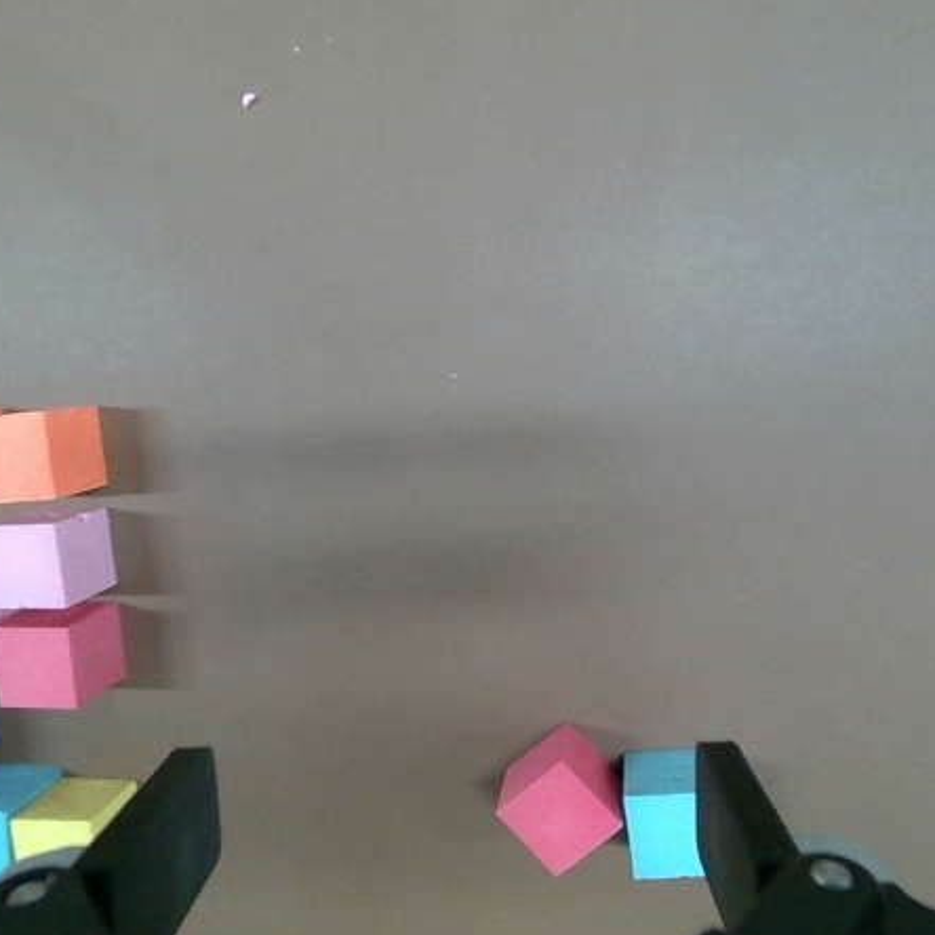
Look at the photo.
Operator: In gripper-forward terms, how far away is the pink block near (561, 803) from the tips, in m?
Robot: 0.340 meters
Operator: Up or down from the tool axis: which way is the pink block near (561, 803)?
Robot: down
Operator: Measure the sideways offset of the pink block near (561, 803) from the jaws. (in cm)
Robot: 4.5 centimeters to the right
